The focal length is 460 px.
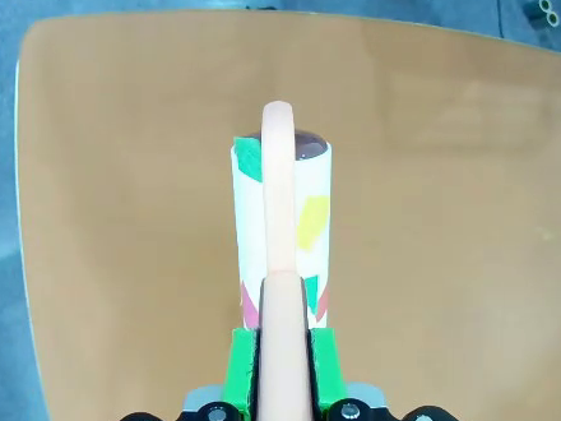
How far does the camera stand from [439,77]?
1.459 feet

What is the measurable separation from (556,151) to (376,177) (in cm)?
23.4

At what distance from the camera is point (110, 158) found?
0.41m

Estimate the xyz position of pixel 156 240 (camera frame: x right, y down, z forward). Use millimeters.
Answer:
(-118, 28, 430)

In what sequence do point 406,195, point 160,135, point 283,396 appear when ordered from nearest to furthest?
point 283,396 < point 160,135 < point 406,195

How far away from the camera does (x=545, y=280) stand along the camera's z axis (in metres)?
0.50

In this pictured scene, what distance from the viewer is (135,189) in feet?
1.38

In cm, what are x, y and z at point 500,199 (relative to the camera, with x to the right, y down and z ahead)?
(24.3, -1.4, 47.3)

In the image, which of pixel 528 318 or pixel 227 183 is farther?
pixel 528 318

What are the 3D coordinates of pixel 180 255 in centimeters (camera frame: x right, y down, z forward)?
(-9.6, 4.3, 43.5)

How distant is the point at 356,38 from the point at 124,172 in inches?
10.09

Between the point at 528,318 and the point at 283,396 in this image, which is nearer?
the point at 283,396

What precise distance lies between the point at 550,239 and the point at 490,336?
5.42 inches

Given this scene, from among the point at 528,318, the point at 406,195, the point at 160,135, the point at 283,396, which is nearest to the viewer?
the point at 283,396

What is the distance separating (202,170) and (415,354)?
0.30 meters

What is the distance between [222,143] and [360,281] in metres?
0.19

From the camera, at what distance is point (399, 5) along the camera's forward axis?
4.057 feet

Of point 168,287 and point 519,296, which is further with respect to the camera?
point 519,296

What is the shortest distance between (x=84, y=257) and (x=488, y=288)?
436mm

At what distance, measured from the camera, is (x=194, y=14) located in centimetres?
40.4

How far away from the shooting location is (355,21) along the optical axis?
1.393 ft

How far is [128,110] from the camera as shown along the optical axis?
16.10 inches

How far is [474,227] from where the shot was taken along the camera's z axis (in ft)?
1.55
